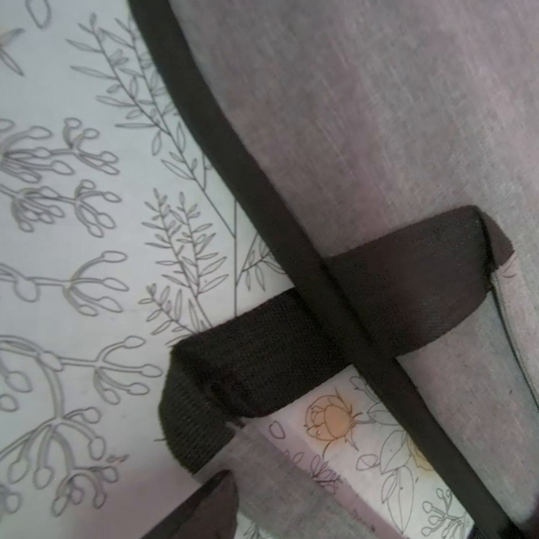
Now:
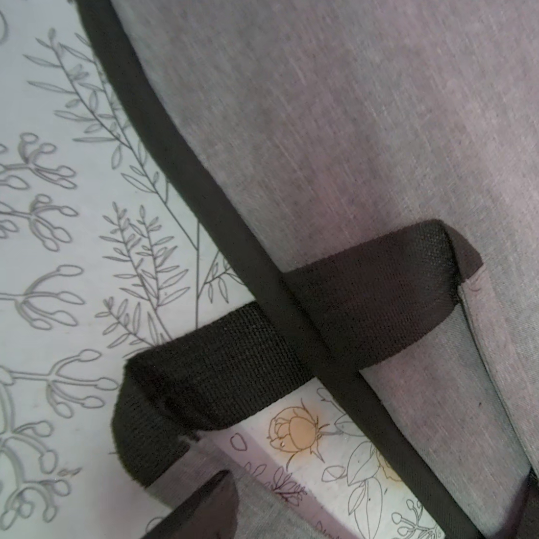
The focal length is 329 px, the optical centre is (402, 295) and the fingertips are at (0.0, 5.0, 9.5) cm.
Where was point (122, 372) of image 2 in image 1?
[168, 358]
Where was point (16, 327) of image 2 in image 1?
[64, 313]
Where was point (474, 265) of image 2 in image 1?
[506, 252]
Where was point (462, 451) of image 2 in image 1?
[494, 438]
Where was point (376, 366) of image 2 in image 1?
[413, 353]
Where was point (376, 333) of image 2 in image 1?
[414, 319]
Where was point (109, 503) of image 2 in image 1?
[157, 490]
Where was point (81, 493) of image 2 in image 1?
[128, 480]
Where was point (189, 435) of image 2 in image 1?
[234, 422]
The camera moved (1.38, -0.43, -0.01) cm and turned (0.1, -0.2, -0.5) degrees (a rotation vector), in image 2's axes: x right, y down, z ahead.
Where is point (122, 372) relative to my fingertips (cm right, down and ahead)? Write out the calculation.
Match in image 1: (168, 358)
Lens distortion: small
With the camera's turn undone = (168, 358) rotated by (-0.1, 0.2, 0.5) degrees = (169, 356)
Shift in x = 169 - 122 = 47 px
Pixels from centre = 169 - 402 = -233 px
Depth = (focal length · move right - pixels from centre · move ahead) / shift = (329 · 1.38 - (-233) · (-0.01)) / 47 = (454.02 - 2.33) / 47 = 451.69 / 47 = 9.6 cm
Right of the camera ≈ -8.2 cm
Down from the camera ≈ 2.1 cm
Offset = (right, down, depth) - fingertips = (-8.2, 2.1, 9.6) - (0.0, 5.0, 9.5) = (-8.2, -2.9, 0.1) cm
Would closing now pinch that exact spot? no
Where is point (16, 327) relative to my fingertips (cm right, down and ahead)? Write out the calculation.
Match in image 1: (64, 313)
Lens distortion: small
With the camera's turn undone = (64, 313) rotated by (-0.1, 0.2, 0.5) degrees = (66, 311)
Shift in x = 66 - 16 = 50 px
Pixels from centre = 66 - 402 = -336 px
Depth = (focal length · move right - pixels from centre · move ahead) / shift = (329 · 1.38 - (-336) · (-0.01)) / 50 = (454.02 - 3.36) / 50 = 450.66 / 50 = 9.0 cm
Right of the camera = (x - centre x) · depth / focal length = (16 - 402) · 9.0 / 329 = -10.6 cm
Down from the camera = (y - centre y) · depth / focal length = (327 - 295) · 9.0 / 329 = 0.9 cm
Offset = (right, down, depth) - fingertips = (-10.6, 0.9, 9.0) - (0.0, 5.0, 9.5) = (-10.6, -4.1, -0.5) cm
Would closing now pinch that exact spot? no
